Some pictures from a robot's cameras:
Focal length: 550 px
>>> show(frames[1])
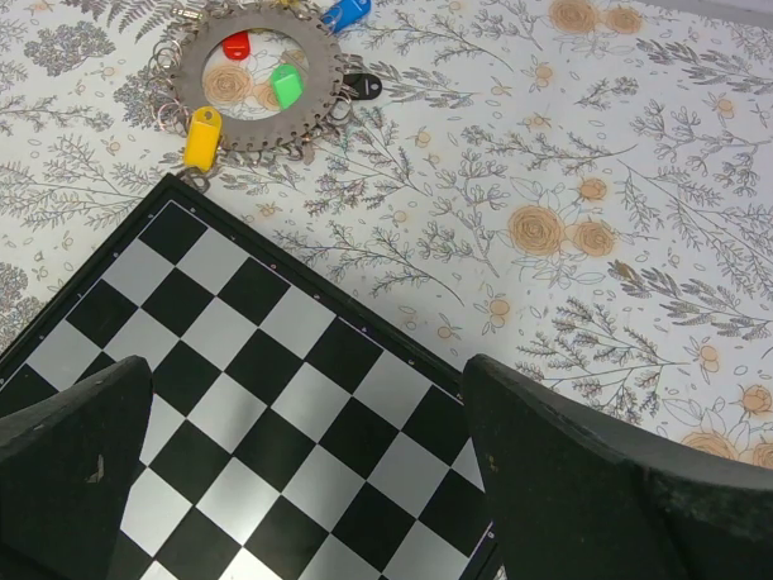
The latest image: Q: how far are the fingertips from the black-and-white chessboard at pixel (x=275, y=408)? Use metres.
0.191
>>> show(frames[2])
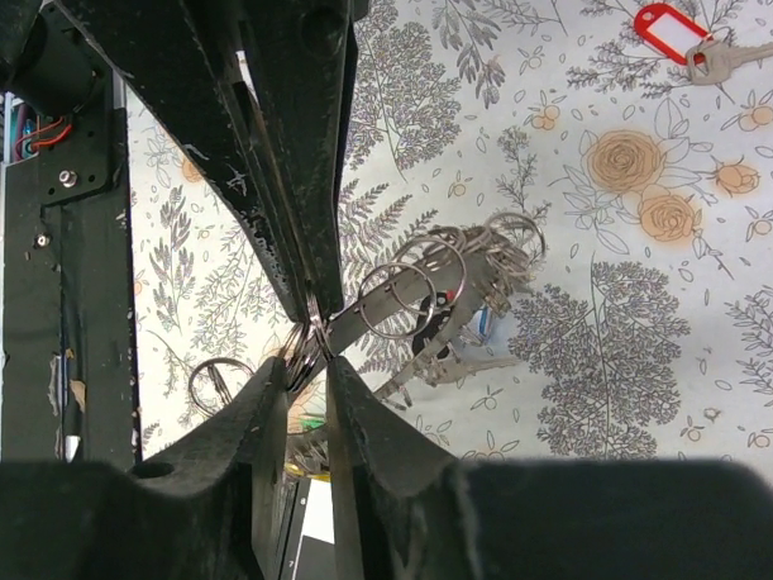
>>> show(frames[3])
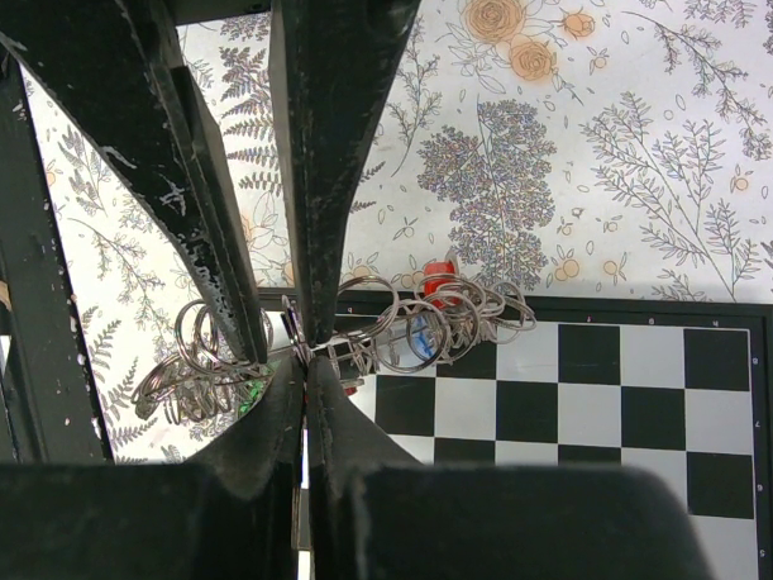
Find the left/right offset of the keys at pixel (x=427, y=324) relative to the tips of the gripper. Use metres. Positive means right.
0.071
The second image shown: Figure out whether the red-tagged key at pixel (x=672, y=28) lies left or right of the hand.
right
